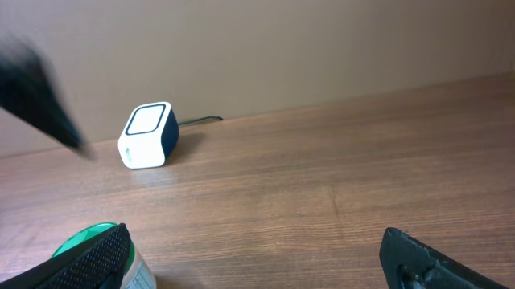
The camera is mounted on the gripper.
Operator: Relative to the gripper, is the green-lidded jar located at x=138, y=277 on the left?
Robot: yes
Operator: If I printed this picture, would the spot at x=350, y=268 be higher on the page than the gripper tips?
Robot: no
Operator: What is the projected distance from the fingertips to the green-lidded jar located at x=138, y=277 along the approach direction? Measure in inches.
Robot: 3.4
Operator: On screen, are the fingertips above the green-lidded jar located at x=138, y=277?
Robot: yes
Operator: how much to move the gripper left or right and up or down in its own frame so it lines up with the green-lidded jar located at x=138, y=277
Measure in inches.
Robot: 4.0 left and 5.1 down
